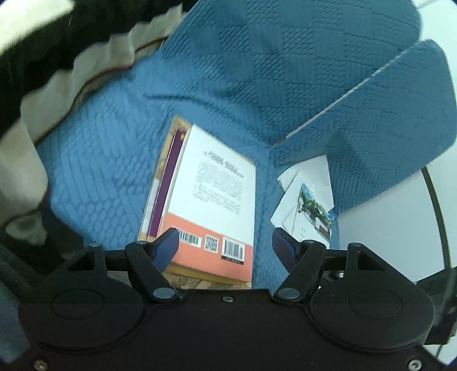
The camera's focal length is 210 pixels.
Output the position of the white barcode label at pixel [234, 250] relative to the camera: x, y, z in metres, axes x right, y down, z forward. (0.015, 0.098, 0.301)
